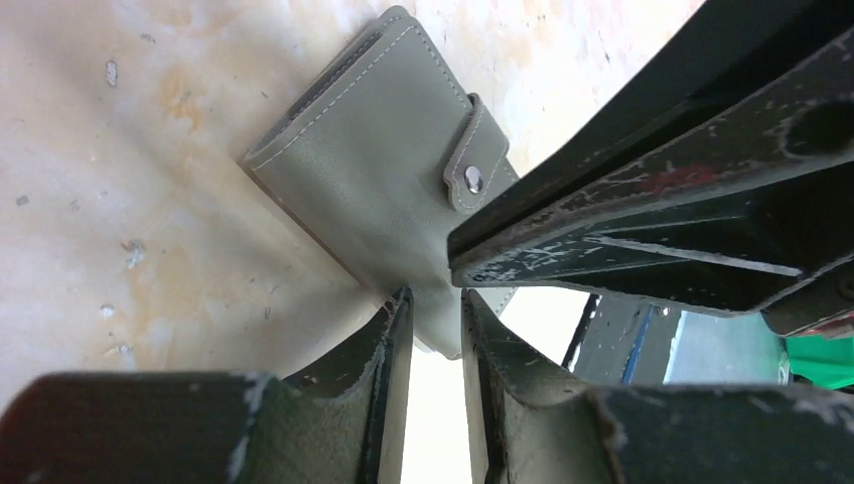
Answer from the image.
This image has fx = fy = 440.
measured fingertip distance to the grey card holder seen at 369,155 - 2 inches
